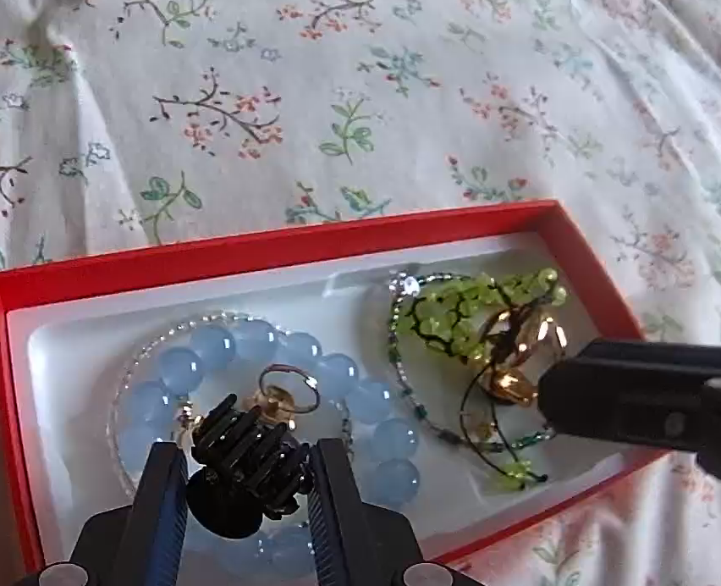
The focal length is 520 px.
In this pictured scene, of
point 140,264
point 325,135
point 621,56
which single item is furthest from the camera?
point 621,56

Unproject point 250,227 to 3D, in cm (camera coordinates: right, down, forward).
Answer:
(-4.0, -2.4, 21.8)

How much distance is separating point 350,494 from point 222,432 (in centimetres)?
2.8

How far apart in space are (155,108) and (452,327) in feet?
0.501

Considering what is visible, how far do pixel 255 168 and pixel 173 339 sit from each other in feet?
0.356

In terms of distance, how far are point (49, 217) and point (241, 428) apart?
5.01 inches

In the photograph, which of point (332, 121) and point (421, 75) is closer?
point (332, 121)

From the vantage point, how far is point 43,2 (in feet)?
0.794

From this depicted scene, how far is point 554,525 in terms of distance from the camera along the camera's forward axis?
7.46 inches

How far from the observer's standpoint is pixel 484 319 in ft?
0.561

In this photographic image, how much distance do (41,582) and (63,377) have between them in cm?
7.1

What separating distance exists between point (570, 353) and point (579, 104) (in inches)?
8.11

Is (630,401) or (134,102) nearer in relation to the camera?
(630,401)

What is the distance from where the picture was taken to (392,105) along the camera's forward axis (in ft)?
0.919

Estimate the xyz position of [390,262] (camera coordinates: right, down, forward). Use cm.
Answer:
(0.9, -0.9, 18.0)

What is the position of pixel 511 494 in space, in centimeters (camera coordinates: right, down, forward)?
(4.2, 5.3, 15.4)

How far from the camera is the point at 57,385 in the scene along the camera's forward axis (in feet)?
0.418

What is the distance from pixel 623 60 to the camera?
37.5cm

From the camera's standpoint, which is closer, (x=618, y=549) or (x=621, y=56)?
(x=618, y=549)

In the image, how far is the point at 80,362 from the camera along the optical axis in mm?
133

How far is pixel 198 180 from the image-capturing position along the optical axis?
0.728 feet

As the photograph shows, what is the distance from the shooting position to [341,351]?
0.161 m

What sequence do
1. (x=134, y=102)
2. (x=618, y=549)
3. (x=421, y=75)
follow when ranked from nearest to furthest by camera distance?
(x=618, y=549) < (x=134, y=102) < (x=421, y=75)
